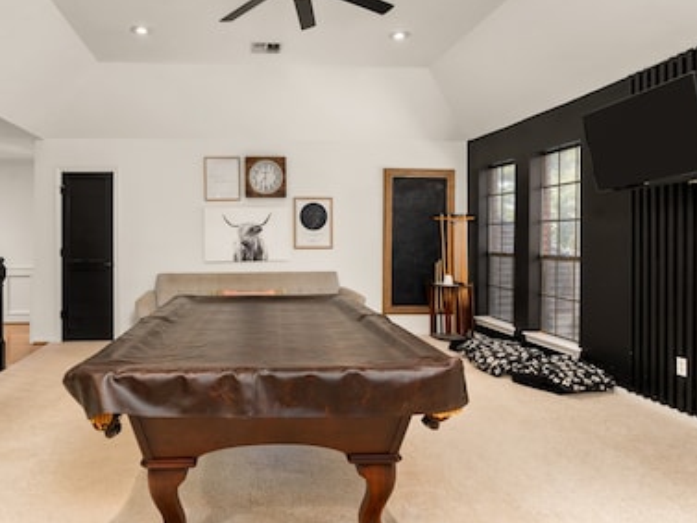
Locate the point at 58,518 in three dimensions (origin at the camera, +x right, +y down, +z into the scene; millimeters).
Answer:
(-1230, 1090, 2167)

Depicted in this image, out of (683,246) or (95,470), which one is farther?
(683,246)

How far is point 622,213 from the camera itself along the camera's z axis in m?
4.46

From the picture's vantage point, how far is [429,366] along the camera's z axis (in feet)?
5.93

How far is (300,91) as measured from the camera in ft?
18.8

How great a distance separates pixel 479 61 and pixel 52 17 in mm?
3805

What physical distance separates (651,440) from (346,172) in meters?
4.03

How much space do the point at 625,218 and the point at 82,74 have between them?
16.5 feet

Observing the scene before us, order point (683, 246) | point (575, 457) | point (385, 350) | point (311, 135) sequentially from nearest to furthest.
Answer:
1. point (385, 350)
2. point (575, 457)
3. point (683, 246)
4. point (311, 135)

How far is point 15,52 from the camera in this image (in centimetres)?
392

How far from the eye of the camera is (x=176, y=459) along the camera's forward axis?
1829 millimetres

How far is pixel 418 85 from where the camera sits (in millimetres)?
5968

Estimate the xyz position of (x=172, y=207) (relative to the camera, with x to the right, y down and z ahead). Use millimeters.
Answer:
(-2052, -623, 6000)

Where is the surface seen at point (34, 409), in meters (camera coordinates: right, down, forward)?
(-2.20, 1.04, 3.52)

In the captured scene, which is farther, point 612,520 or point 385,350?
point 612,520

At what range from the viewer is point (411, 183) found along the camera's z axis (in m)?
6.63

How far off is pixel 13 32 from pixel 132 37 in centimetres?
105

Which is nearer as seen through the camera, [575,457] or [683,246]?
[575,457]

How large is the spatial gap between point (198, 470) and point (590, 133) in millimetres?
3523

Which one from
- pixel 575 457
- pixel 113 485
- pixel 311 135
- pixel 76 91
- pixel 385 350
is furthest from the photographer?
pixel 311 135

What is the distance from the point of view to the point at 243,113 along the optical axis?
5.82m

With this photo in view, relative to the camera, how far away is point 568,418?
3.88m

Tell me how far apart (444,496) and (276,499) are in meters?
0.77
